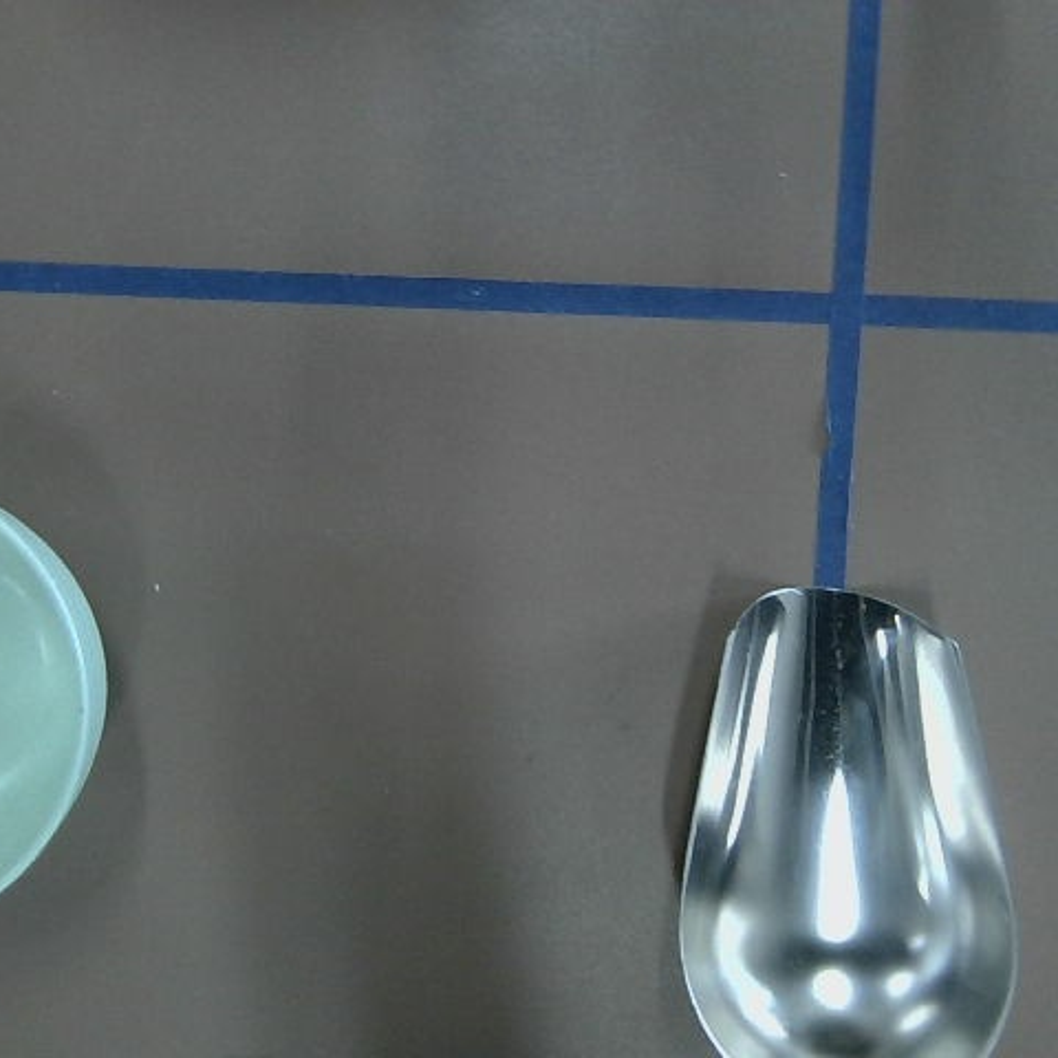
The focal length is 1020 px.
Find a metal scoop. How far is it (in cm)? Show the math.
Location: (843, 902)
Edges: (693, 823), (992, 823)
Size in the image = 992 - 693 = 299 px
Actual size ≈ 9.1 cm
Distance = focal length · actual size / size in the image = 1020 · 9.1 / 299 = 31.0 cm
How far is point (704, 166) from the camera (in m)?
0.328
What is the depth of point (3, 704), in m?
0.342
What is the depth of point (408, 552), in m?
0.338
